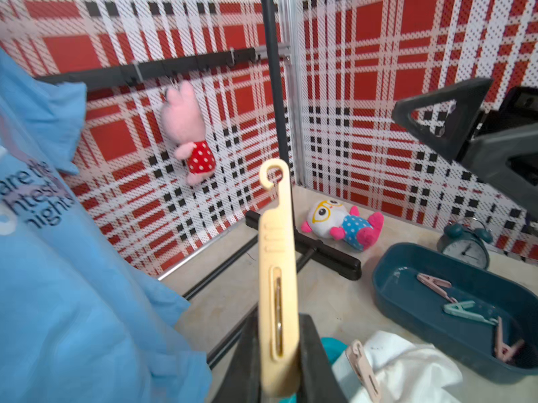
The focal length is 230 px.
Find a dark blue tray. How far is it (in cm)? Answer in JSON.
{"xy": [405, 261], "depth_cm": 51.8}
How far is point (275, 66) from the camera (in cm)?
42.6
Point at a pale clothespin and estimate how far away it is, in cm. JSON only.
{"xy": [503, 350], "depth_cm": 36.7}
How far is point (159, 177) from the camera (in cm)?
58.3
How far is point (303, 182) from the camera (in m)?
0.979
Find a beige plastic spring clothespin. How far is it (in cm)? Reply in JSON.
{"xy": [277, 263], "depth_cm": 8.2}
